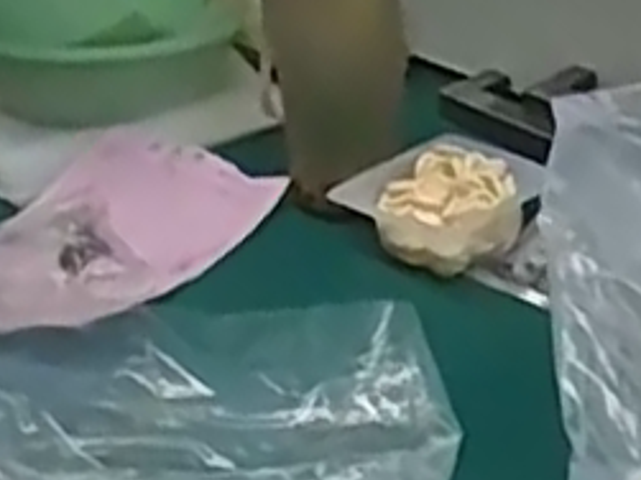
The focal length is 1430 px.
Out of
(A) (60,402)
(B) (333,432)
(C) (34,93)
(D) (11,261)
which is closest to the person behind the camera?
(B) (333,432)

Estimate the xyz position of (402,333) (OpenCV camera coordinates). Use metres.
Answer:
(0.035, 0.040, 0.621)

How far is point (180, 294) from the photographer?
0.740 meters

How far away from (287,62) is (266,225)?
3.56 inches

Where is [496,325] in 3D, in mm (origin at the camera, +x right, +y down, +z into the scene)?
(94, 46, 760)

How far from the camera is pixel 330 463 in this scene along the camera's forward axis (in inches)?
23.69

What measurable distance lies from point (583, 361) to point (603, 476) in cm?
4.4

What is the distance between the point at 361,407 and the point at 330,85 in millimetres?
222

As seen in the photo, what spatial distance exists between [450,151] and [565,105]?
0.554ft

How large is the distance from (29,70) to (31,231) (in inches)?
4.70

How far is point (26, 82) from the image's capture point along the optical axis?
859 millimetres

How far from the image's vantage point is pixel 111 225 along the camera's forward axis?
781mm

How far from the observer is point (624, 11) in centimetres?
100.2

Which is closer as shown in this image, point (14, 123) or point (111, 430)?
point (111, 430)

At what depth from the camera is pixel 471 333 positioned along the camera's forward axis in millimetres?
764

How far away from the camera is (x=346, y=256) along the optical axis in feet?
2.540

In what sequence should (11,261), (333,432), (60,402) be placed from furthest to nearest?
(11,261) → (60,402) → (333,432)

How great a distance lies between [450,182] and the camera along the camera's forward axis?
2.499 feet

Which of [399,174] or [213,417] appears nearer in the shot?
[213,417]

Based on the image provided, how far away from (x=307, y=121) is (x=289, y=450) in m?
0.228

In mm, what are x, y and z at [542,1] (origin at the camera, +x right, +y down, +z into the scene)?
(160, -172, 1019)

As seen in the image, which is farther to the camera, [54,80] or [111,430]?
[54,80]

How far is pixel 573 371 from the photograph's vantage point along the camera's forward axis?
1.637ft
